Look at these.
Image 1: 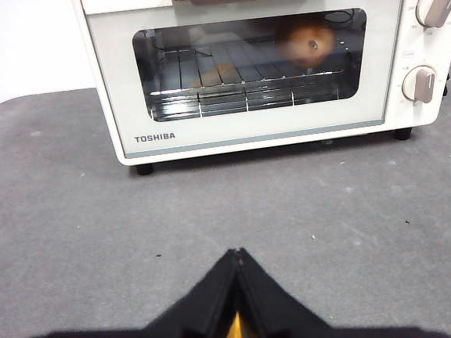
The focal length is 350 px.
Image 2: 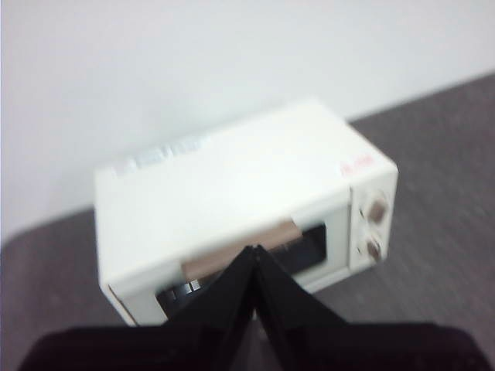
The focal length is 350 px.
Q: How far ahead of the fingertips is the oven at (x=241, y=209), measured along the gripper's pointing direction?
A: 0.263 meters
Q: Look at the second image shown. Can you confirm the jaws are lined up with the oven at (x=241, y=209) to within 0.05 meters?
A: nope
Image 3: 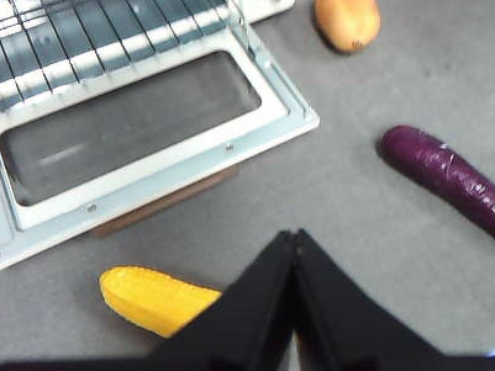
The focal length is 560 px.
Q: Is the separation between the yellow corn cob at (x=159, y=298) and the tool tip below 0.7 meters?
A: yep
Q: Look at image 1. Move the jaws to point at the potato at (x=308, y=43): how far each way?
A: right by 0.070 meters, up by 0.082 meters
